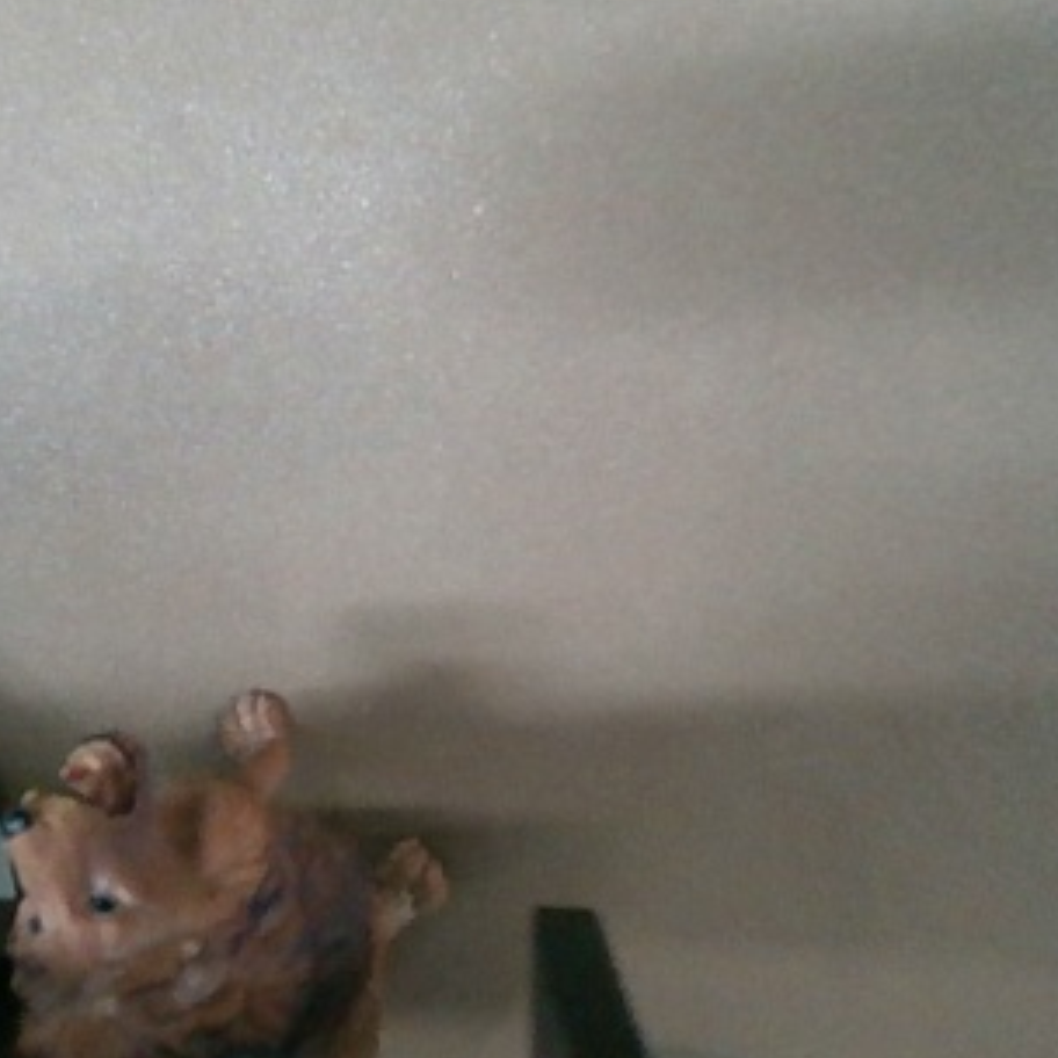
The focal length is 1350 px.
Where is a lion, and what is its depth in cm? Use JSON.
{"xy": [200, 934], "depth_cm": 12.6}
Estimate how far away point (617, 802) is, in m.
0.185
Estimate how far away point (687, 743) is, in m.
0.181
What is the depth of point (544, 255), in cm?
17.1
